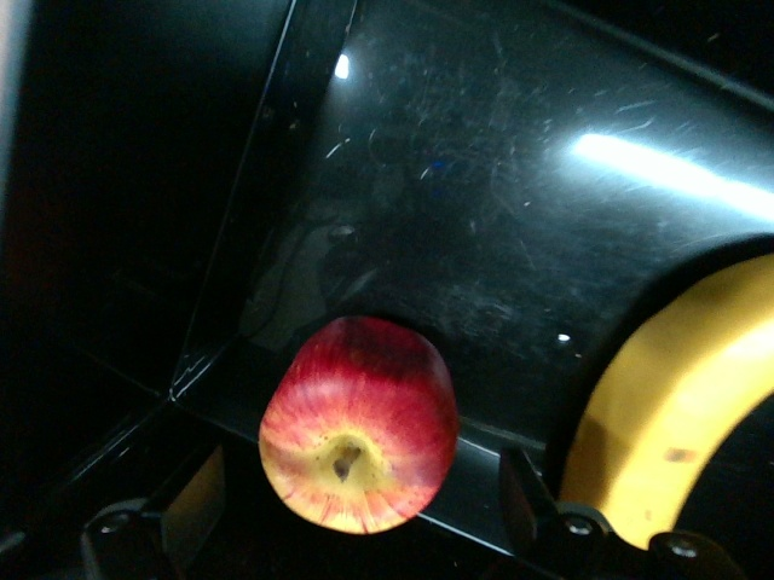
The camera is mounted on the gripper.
> Ignore everything else; how wide is the small red apple at (360, 422)?
61mm.
